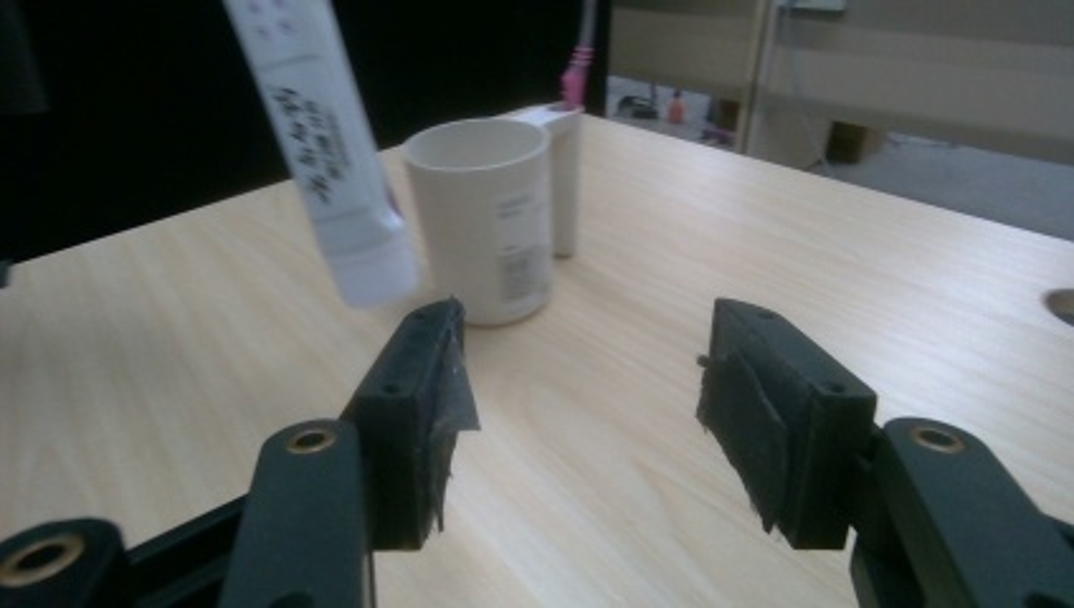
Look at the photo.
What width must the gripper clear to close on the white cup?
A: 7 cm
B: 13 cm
A: 7 cm
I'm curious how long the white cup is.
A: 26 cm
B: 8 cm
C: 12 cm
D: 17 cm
C: 12 cm
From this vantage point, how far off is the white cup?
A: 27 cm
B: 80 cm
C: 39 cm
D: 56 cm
A: 27 cm
